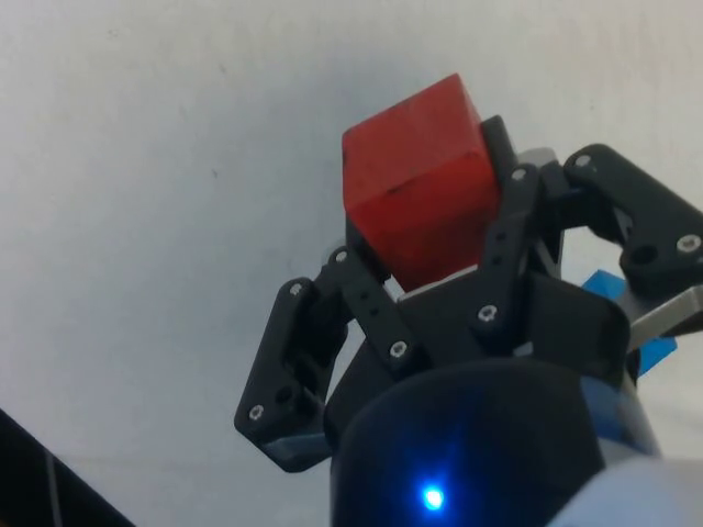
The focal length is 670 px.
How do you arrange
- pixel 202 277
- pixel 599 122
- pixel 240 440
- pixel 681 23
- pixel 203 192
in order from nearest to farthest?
pixel 681 23, pixel 599 122, pixel 203 192, pixel 202 277, pixel 240 440

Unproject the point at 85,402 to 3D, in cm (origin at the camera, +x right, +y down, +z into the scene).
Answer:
(-22.7, 10.7, 56.9)

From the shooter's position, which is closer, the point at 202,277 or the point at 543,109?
the point at 543,109

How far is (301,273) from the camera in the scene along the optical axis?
1.521 feet

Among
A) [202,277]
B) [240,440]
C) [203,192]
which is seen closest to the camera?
[203,192]

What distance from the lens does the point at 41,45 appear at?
0.36 metres

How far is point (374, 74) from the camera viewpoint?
36.4cm

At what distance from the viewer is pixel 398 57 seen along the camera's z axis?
0.36m

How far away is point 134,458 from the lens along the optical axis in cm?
62.4

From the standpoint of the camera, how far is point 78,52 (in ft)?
1.18

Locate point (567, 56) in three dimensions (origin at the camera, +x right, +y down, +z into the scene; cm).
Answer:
(11.3, -11.6, 35.6)

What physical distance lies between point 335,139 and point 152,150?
0.360 ft

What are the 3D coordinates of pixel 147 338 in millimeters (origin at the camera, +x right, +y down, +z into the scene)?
(-157, 49, 513)

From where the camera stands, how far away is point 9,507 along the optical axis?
79.6 cm

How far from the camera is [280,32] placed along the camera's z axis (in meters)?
0.35

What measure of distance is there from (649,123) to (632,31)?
5.8 centimetres

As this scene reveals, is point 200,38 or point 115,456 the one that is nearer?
point 200,38

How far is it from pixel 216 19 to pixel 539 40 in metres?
0.17

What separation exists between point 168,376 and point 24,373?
116 millimetres

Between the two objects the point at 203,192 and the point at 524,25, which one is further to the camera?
the point at 203,192

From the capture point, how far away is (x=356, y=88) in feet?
1.21

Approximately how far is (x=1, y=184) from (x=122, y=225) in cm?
7.4

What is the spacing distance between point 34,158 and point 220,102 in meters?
0.12
